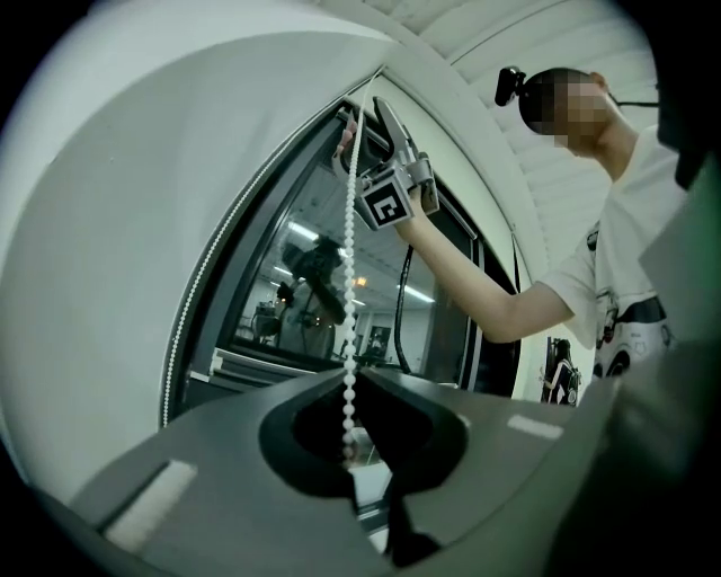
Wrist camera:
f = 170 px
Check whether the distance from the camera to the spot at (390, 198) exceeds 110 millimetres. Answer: yes
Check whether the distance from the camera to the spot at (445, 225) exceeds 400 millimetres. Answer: yes
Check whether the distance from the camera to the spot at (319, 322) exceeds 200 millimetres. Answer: yes
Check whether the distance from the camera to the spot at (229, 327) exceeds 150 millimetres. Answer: yes
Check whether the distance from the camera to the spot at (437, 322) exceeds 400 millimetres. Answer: yes
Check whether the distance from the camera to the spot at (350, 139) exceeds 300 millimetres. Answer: no
